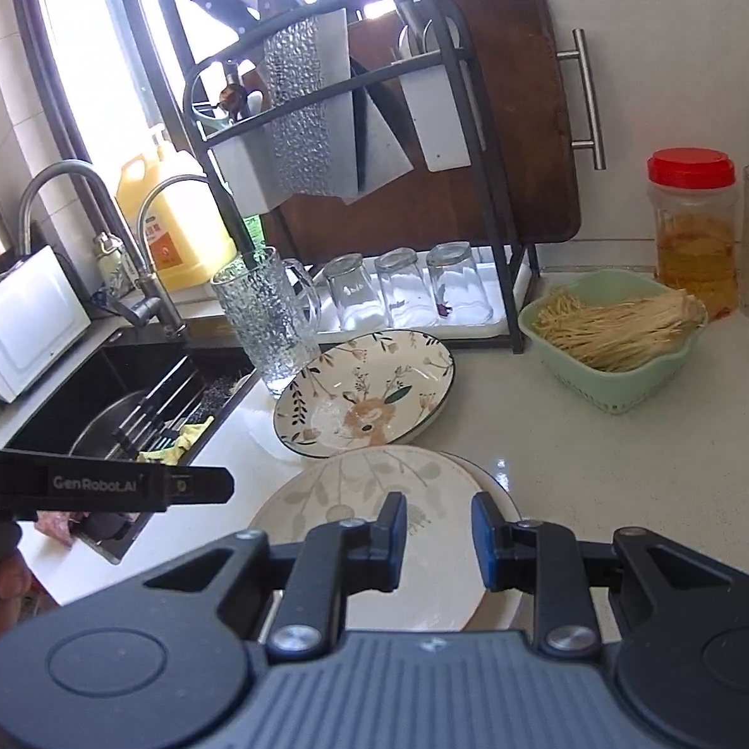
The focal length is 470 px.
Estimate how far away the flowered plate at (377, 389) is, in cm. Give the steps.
True size: about 18.3 cm
Edge pixels: (274, 411), (454, 372)
Size in the image = sqrt((454 - 274)^2 + (411 - 372)^2) = 184 px
Depth = focal length * true size / size in the image = 470 * 18.3 / 184 = 46.7 cm
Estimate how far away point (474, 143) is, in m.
0.340
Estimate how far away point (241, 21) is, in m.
0.315
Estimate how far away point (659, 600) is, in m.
0.060
